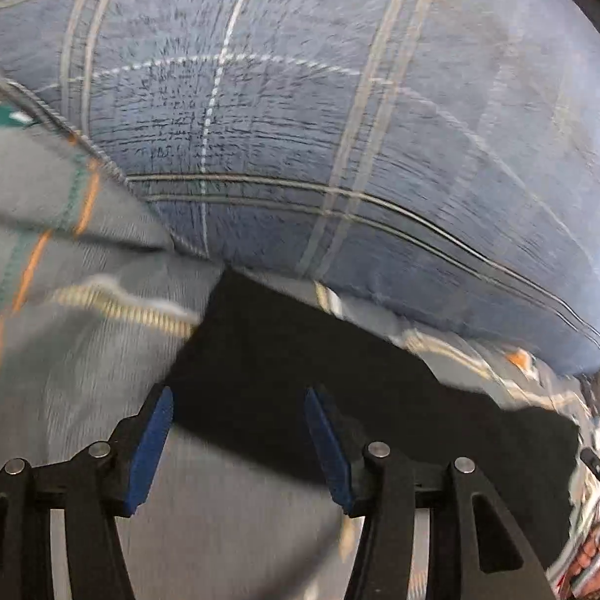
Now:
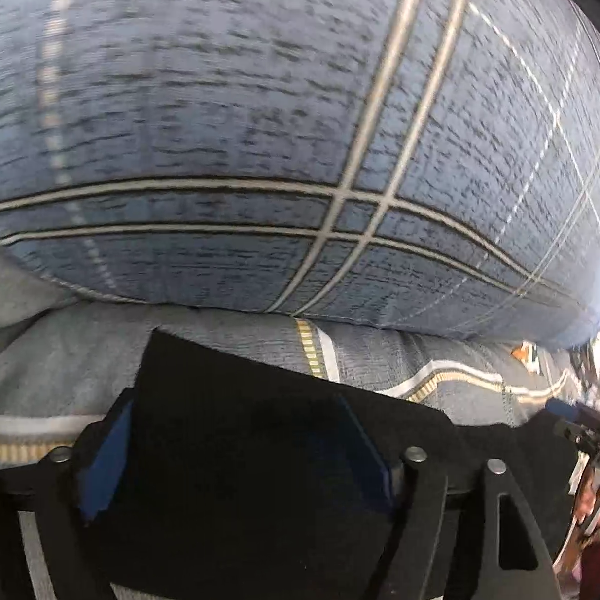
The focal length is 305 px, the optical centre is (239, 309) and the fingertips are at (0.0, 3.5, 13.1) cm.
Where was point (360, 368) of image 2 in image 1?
[358, 319]
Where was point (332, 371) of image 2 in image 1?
[336, 313]
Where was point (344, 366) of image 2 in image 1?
[346, 315]
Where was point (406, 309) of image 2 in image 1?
[390, 278]
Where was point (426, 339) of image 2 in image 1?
[420, 324]
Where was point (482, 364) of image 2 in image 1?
[471, 352]
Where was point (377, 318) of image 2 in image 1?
[371, 285]
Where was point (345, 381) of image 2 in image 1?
[346, 320]
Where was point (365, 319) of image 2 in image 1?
[362, 286]
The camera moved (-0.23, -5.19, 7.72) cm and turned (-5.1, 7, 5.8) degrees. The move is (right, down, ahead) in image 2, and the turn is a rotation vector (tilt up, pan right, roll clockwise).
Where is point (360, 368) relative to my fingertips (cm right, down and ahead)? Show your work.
Same point in image 1: (358, 319)
Lens distortion: small
With the camera's turn undone = (358, 319) rotated by (5.1, -7, -5.8) degrees = (316, 282)
Disparity in y = 282 - 368 = -86 px
Pixels from centre = 282 - 309 = -27 px
Depth = (focal length * move down - pixels from centre * move ahead) / disparity = (305 * (-5.19) - (-27) * 7.72) / (-86) = (-1582.95 - (-208.44)) / (-86) = -1374.51 / (-86) = 16.0 cm
Right of the camera ~ 6.8 cm
Down from the camera ~ 3.3 cm
Offset = (right, down, depth) - fingertips = (6.8, 3.3, 16.0) - (0.0, 3.5, 13.1) = (6.8, -0.2, 2.9) cm
Between the fingers? no
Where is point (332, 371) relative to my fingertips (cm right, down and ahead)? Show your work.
Same point in image 1: (336, 313)
Lens distortion: small
With the camera's turn undone = (336, 313) rotated by (5.1, -7, -5.8) degrees = (295, 278)
Disparity in y = 278 - 371 = -93 px
Pixels from centre = 278 - 309 = -31 px
Depth = (focal length * move down - pixels from centre * move ahead) / disparity = (305 * (-5.19) - (-31) * 7.72) / (-93) = (-1582.95 - (-239.32)) / (-93) = -1343.63 / (-93) = 14.4 cm
Right of the camera ~ 4.6 cm
Down from the camera ~ 3.1 cm
Offset = (right, down, depth) - fingertips = (4.6, 3.1, 14.4) - (0.0, 3.5, 13.1) = (4.6, -0.4, 1.3) cm
Between the fingers? maybe
